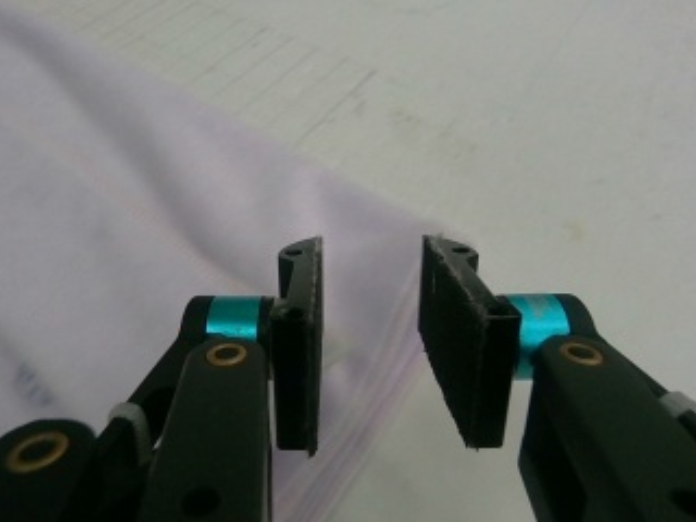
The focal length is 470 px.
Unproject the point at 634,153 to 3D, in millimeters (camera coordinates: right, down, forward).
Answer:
(132, -50, 224)

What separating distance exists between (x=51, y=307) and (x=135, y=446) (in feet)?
0.46

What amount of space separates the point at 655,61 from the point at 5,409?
343mm

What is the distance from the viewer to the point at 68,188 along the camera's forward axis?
207mm

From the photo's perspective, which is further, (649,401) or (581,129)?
(581,129)

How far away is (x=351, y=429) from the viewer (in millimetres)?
151

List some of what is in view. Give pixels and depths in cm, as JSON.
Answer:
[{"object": "cloth", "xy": [81, 218], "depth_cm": 19.8}]

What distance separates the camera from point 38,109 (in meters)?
0.24

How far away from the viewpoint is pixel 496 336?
7.6 cm

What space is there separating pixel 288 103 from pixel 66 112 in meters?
0.12

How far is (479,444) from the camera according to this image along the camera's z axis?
0.08 metres

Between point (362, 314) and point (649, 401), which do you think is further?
point (362, 314)

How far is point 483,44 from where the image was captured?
27.3cm

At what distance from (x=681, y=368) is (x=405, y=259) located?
100mm

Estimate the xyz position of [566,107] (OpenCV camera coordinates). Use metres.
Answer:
(0.109, -0.077, 0.242)

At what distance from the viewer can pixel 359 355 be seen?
0.17 meters

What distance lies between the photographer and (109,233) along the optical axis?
0.19 metres

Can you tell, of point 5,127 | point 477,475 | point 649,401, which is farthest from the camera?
point 5,127
